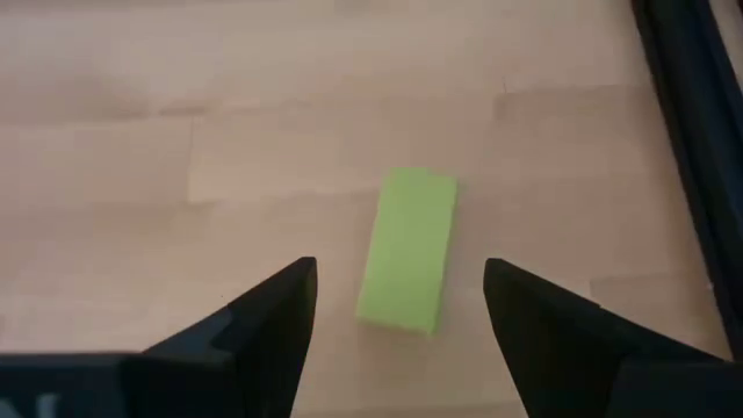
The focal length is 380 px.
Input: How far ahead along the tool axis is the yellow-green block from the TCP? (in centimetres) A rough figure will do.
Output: 3 cm
